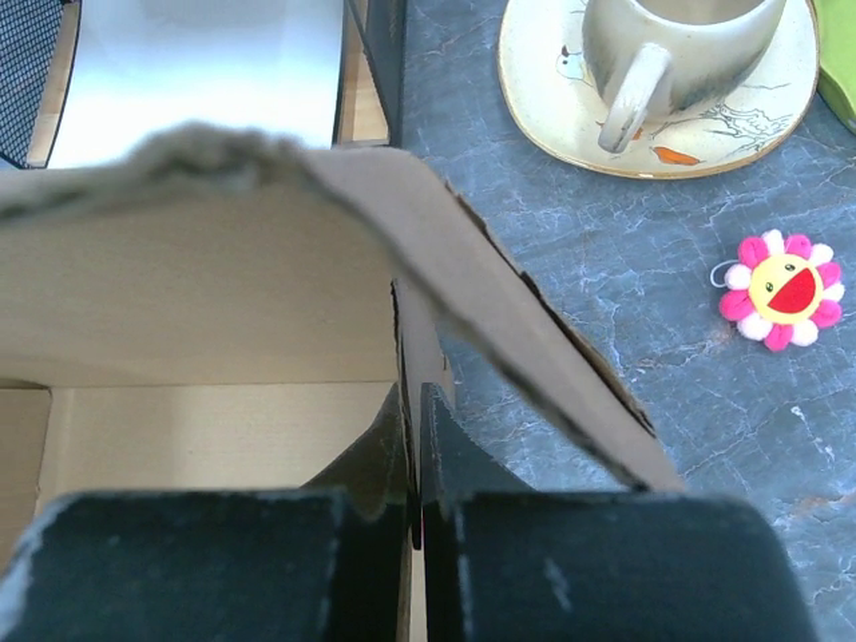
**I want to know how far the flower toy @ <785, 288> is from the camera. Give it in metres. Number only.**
0.289

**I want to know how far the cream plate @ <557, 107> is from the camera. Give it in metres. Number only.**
0.348

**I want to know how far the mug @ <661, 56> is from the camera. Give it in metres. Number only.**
0.263

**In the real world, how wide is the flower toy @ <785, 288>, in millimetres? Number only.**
65

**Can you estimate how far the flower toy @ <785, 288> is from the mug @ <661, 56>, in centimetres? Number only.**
14.4

